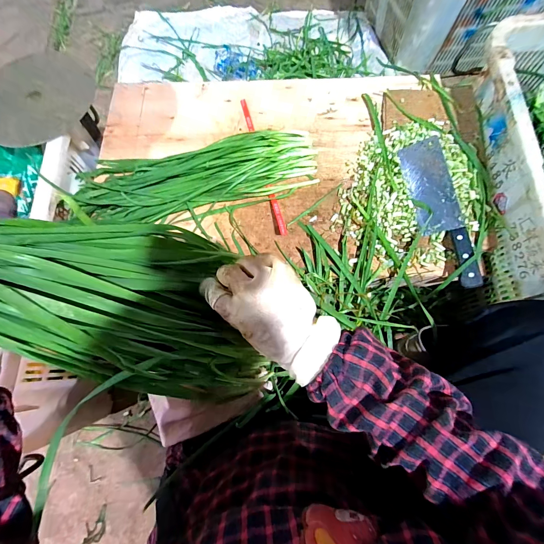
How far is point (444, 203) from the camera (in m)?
0.481
